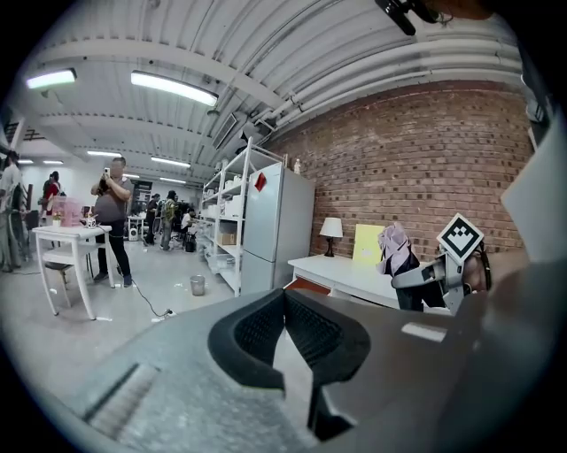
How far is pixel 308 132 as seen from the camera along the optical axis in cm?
163.5

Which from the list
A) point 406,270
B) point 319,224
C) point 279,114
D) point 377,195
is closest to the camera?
point 406,270

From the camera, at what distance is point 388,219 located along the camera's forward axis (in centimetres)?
95.5

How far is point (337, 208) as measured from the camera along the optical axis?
1306 millimetres

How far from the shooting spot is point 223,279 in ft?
6.523

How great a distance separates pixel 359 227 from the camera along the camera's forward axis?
1067 mm

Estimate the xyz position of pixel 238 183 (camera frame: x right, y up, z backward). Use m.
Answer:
(-0.537, 0.503, -1.515)

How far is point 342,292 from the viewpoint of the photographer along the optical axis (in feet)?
2.303

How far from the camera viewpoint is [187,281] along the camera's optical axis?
1.668 metres

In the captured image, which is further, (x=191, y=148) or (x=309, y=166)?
(x=191, y=148)

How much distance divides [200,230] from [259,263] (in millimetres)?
2638

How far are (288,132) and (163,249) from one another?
13.008ft

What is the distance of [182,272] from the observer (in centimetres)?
190.6

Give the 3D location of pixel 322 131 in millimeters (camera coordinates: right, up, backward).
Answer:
(491, 1213, -1479)

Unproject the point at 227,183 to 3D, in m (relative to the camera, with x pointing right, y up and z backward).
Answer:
(-0.908, 0.677, -2.008)

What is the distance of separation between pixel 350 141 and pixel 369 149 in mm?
255

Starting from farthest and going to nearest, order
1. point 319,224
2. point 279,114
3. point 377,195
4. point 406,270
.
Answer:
1. point 279,114
2. point 319,224
3. point 377,195
4. point 406,270

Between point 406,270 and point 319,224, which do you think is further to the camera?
point 319,224

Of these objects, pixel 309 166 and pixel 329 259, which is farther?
pixel 309 166

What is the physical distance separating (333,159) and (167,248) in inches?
162.12

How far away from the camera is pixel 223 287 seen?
68.67 inches

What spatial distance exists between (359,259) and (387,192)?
0.633m

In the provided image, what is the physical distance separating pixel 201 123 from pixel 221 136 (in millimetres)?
574
